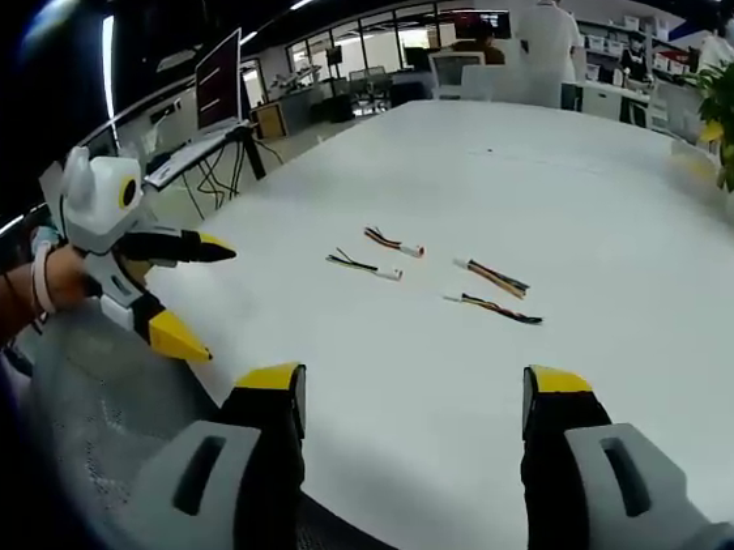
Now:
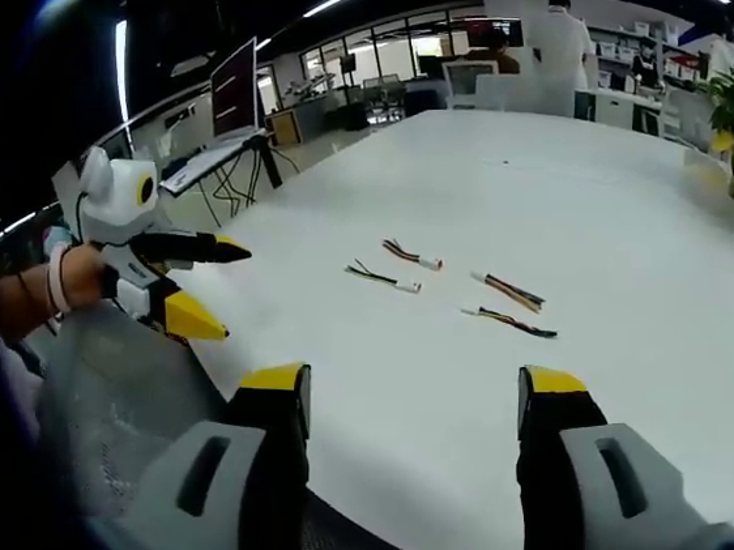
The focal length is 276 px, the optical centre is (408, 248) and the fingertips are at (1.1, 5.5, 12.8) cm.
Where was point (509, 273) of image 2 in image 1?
[492, 260]
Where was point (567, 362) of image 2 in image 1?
[554, 352]
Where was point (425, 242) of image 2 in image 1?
[407, 229]
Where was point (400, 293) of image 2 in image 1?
[381, 280]
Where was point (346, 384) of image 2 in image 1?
[332, 376]
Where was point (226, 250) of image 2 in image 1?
[211, 249]
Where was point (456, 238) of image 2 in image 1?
[439, 225]
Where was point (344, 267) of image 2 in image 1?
[325, 256]
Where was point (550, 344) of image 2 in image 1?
[535, 330]
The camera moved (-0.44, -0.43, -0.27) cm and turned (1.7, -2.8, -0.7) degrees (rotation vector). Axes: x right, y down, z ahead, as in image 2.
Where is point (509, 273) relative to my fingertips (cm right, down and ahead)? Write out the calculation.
Match in image 1: (492, 260)
Lens distortion: small
With the camera's turn undone = (492, 260) rotated by (-1.7, 2.8, 0.7) degrees = (507, 270)
Shift in y = 270 - 273 = -3 px, too small to triangulate
Depth ≈ 28.2 cm
Right of the camera ≈ 10.8 cm
Down from the camera ≈ 2.7 cm
Offset = (right, down, depth) - fingertips = (10.8, 2.7, 28.2) - (1.1, 5.5, 12.8) = (9.7, -2.8, 15.4) cm
Between the fingers? no
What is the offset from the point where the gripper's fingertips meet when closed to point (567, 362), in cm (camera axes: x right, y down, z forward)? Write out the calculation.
Match in image 1: (554, 352)
Lens distortion: too large to triangulate
Depth ≈ 18.8 cm
Right of the camera ≈ 13.2 cm
Down from the camera ≈ 9.5 cm
Offset = (right, down, depth) - fingertips = (13.2, 9.5, 18.8) - (1.1, 5.5, 12.8) = (12.1, 4.0, 6.0) cm
Between the fingers? no
